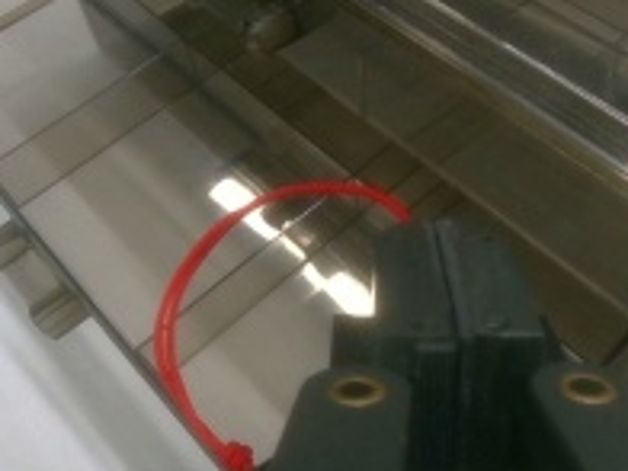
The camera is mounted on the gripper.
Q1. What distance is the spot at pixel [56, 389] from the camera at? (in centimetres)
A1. Around 20.8 centimetres.

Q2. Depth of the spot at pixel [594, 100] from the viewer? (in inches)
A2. Close to 4.3 inches.

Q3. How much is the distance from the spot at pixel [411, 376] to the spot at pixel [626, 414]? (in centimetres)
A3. ~2.4 centimetres

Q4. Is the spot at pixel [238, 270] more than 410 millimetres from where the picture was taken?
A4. no

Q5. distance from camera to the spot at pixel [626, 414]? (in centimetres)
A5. That's 6.5 centimetres.

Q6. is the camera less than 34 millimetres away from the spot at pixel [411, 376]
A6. no

